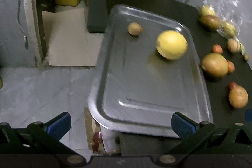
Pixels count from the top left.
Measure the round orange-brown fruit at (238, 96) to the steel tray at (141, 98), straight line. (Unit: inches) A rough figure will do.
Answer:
I'd say 8 inches.
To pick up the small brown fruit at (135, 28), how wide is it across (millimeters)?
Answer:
Close to 30 millimeters.
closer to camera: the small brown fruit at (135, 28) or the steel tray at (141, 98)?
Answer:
the steel tray
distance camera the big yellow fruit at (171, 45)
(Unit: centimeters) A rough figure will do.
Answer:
Looks like 27 centimeters.
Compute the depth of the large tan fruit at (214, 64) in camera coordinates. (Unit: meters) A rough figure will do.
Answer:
0.28 meters from the camera.
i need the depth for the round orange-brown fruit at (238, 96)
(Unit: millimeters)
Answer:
Close to 257 millimeters.
